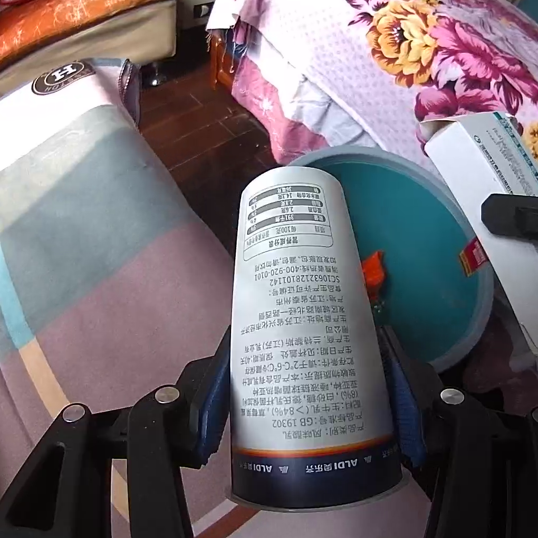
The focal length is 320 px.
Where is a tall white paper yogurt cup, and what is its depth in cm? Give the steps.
Position in the image: (306, 312)
Opposite edges: (231, 339), (376, 336)
Apparent span = sqrt((376 - 231)^2 + (339 - 336)^2) = 145 px
True span ≈ 4.3 cm
Depth = focal length * true span / apparent span = 320 * 4.3 / 145 = 9.5 cm
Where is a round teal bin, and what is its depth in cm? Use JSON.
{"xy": [422, 228], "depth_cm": 37.3}
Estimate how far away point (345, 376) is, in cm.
8.0
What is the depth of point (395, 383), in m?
0.088
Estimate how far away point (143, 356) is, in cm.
14.6
